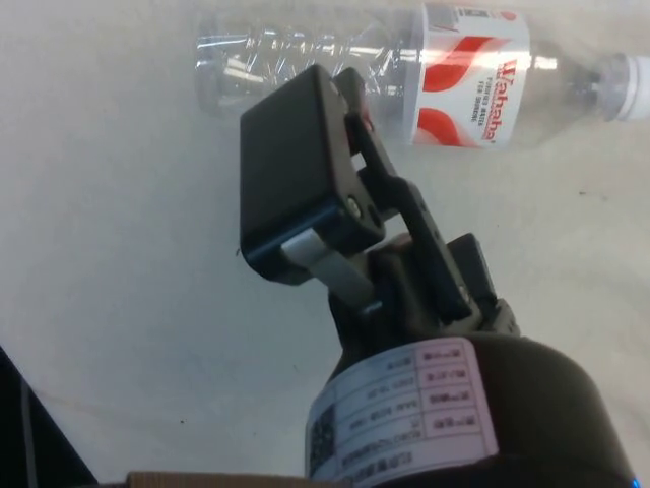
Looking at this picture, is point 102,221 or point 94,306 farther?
point 94,306

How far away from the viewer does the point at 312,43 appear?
11.36 inches

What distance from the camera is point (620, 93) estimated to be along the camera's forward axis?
0.305 m

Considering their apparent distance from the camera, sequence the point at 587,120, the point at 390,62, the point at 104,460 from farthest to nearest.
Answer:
the point at 104,460
the point at 587,120
the point at 390,62

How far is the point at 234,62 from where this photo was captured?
0.290m

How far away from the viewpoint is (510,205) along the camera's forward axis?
398 mm

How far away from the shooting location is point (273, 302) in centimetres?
46.2

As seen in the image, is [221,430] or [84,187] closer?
[84,187]

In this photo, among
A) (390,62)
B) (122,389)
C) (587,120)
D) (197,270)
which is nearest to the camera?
(390,62)

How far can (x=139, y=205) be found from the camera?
413 mm

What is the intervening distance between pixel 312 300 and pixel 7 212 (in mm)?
218

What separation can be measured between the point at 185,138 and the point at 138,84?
0.040 metres

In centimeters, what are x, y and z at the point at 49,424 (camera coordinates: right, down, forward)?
(-25.4, 15.5, 57.0)

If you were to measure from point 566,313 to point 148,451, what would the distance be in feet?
1.311

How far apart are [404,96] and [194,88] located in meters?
0.128

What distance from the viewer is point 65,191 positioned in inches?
16.11

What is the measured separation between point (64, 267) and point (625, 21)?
391 mm

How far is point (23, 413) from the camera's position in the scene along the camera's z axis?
53.1cm

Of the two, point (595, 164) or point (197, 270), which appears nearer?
point (595, 164)

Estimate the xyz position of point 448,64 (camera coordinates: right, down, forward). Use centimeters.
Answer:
(5.6, -8.7, 28.4)

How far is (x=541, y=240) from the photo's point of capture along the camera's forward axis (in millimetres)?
413

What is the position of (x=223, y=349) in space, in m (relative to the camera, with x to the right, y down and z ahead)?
(-0.083, 0.076, 0.497)

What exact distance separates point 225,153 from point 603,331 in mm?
303
